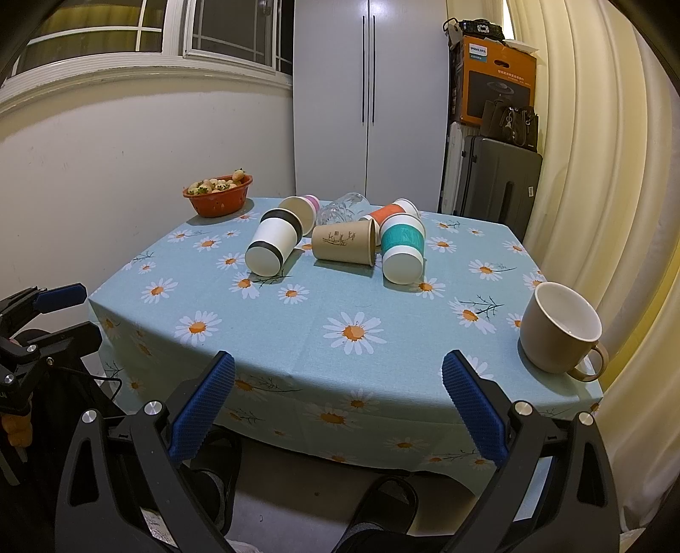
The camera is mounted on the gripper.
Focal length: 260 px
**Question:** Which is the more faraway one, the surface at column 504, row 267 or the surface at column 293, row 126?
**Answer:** the surface at column 293, row 126

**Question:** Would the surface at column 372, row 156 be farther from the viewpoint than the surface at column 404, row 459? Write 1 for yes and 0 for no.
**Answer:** 1

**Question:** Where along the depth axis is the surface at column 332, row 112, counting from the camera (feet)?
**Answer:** 4.7 feet

